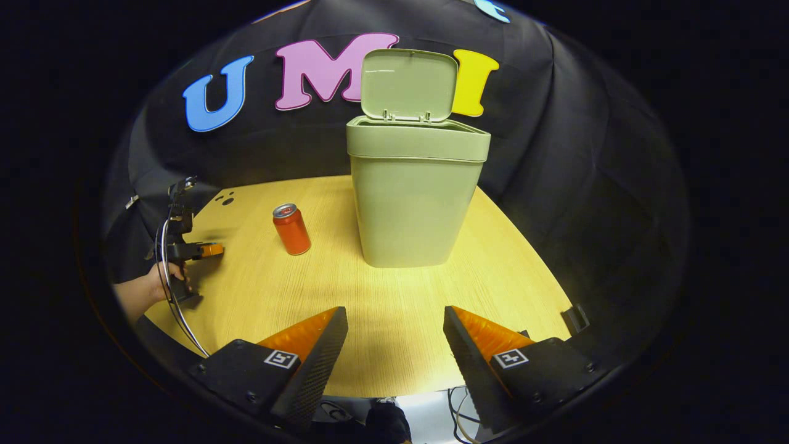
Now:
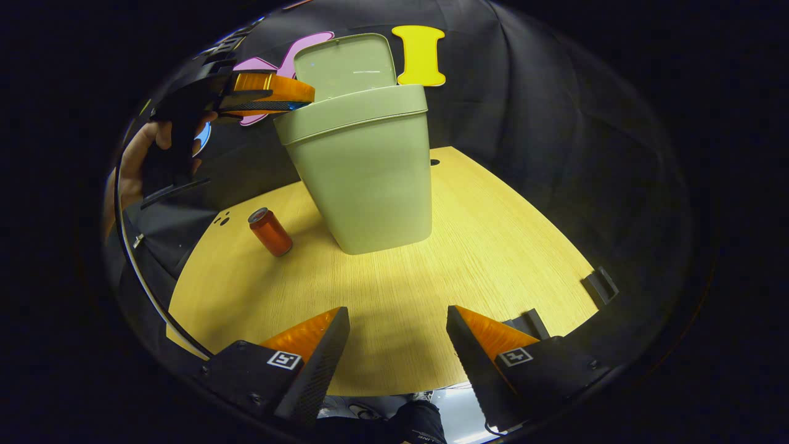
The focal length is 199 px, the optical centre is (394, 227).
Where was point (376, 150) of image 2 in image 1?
[439, 186]
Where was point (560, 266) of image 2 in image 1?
[547, 300]
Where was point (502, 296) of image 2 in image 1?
[501, 318]
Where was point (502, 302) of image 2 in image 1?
[501, 322]
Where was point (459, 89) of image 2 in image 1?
[492, 123]
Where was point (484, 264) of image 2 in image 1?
[489, 291]
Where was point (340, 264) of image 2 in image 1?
[363, 275]
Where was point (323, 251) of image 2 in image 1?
[345, 258]
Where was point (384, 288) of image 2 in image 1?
[407, 302]
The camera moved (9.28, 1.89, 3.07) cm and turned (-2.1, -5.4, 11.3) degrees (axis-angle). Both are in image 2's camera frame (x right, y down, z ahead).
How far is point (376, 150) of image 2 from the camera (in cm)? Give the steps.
Match in image 1: (439, 186)
Lens distortion: too large to triangulate
Depth by eye ≈ 22.4 cm
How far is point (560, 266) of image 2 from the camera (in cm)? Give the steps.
Match in image 1: (547, 300)
Lens distortion: too large to triangulate
Depth by eye ≈ 23.2 cm
